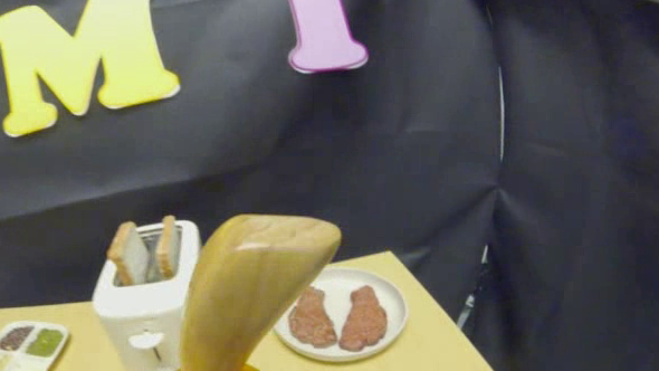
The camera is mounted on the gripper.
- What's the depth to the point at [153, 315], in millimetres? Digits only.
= 316
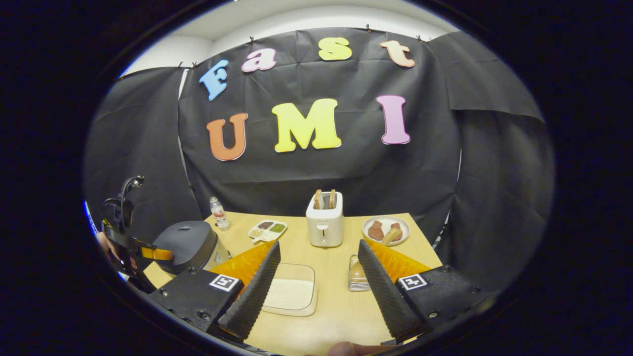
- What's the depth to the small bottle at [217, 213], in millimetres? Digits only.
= 637
